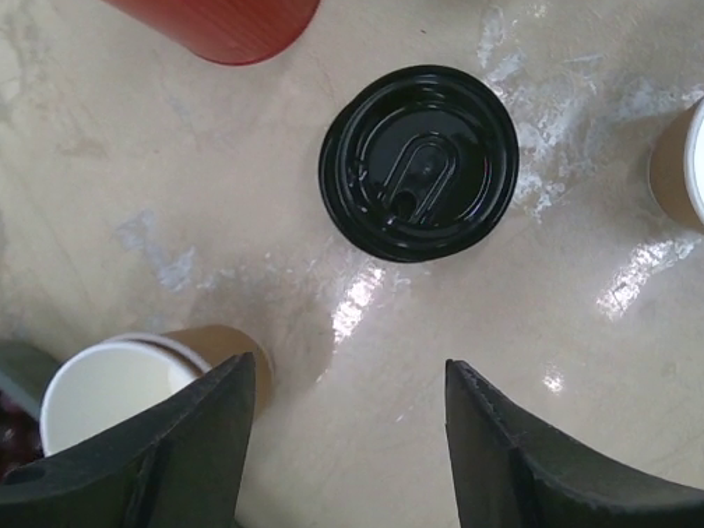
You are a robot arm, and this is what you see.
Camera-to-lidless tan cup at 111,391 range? 0.251 m
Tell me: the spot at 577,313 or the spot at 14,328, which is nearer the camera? The spot at 577,313
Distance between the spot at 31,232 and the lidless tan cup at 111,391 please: 0.173 m
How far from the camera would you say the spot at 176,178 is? 0.342 m
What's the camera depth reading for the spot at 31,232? 0.367 m
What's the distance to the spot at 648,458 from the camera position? 0.298 m
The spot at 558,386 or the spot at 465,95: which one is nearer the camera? The spot at 465,95
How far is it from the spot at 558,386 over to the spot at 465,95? 0.171 m
